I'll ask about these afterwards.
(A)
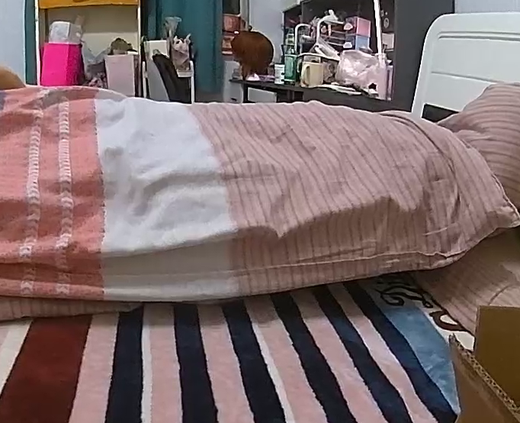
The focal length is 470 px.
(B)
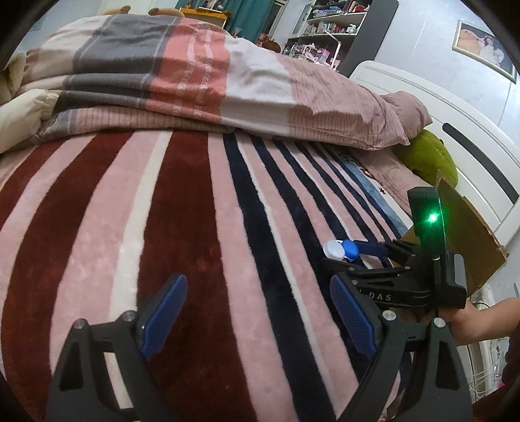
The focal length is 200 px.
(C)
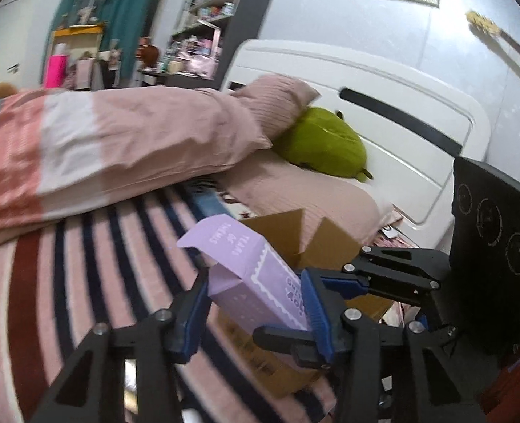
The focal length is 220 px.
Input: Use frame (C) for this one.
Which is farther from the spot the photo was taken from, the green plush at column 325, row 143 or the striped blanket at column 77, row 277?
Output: the green plush
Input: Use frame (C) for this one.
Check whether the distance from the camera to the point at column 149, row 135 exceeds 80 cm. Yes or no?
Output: no
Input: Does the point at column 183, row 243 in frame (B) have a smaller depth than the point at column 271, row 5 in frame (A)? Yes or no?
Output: yes
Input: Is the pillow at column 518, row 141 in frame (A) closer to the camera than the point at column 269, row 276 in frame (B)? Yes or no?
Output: no
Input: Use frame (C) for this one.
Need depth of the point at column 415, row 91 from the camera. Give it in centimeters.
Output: 55.8 cm
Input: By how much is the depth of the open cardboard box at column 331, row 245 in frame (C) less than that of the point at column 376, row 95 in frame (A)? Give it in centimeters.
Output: 134.9 cm
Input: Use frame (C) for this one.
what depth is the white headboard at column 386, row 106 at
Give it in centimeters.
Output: 65.2 cm
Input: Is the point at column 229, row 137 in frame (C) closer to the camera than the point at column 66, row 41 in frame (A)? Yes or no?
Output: yes
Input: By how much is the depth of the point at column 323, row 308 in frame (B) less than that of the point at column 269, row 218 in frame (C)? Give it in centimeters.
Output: 10.0 cm
